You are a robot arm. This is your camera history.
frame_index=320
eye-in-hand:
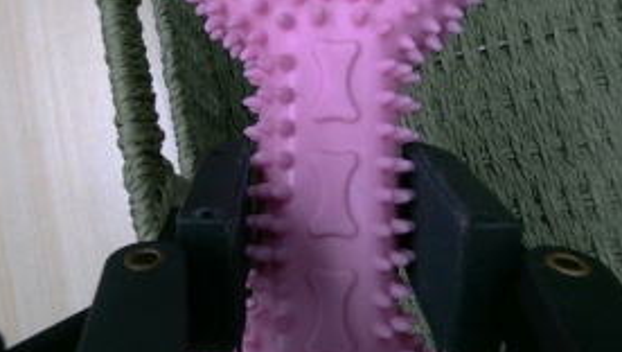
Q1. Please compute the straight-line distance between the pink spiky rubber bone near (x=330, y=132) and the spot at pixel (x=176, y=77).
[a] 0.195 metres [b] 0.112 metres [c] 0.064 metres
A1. b

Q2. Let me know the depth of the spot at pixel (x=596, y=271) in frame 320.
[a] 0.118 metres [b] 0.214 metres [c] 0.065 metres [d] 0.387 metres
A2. c

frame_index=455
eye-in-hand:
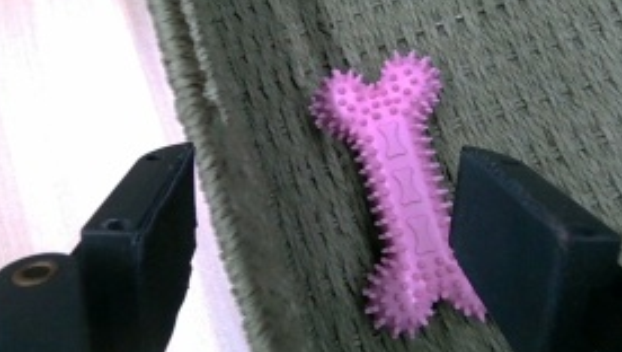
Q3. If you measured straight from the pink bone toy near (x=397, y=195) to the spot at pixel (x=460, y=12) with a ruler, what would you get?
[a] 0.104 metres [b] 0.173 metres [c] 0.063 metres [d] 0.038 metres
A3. a

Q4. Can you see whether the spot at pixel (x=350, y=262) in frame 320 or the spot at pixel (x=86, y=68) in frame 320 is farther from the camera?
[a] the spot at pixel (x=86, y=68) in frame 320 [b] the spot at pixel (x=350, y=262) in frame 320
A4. a

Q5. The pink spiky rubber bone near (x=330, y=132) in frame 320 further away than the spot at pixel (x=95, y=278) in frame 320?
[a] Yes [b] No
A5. b

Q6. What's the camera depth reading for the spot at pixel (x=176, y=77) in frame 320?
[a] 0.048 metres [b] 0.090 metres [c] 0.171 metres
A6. c

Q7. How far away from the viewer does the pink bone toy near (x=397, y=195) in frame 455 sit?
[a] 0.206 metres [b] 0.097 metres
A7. a

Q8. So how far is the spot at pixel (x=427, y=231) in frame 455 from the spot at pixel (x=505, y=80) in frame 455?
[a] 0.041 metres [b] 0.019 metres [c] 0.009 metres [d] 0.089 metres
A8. d

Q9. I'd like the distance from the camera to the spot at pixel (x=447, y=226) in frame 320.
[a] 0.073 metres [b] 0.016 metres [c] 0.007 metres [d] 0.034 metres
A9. a

